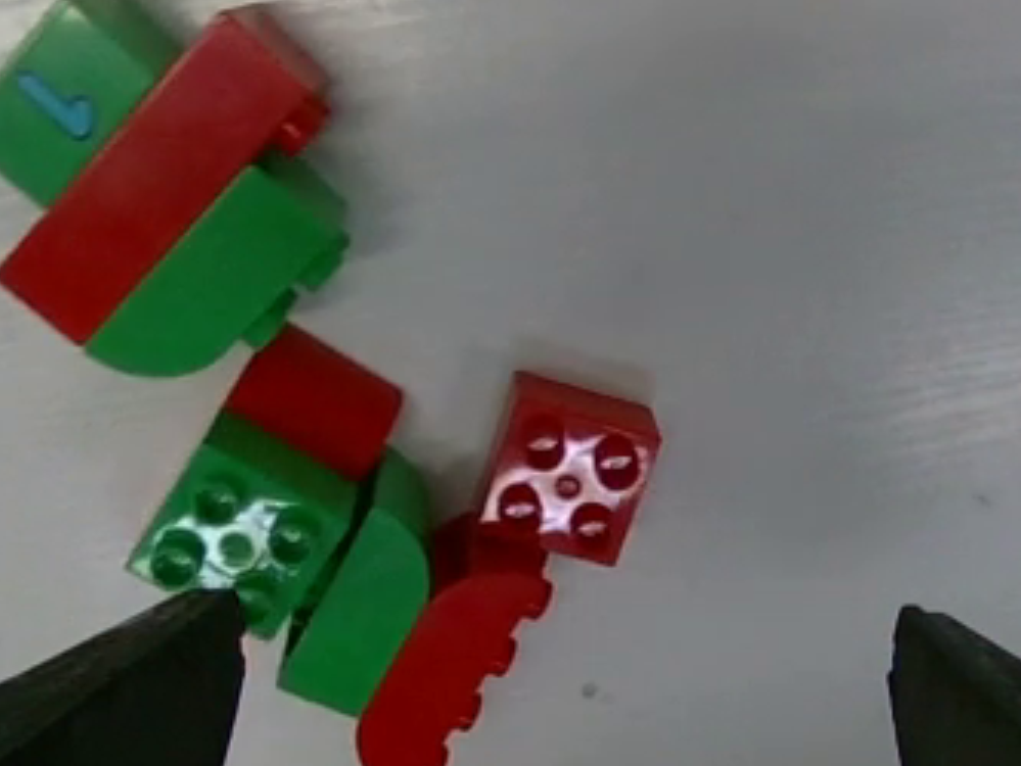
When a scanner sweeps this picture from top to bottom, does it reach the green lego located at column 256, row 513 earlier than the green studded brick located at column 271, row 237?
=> no
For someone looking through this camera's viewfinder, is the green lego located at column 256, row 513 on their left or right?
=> left
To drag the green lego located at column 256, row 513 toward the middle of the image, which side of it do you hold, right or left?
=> right
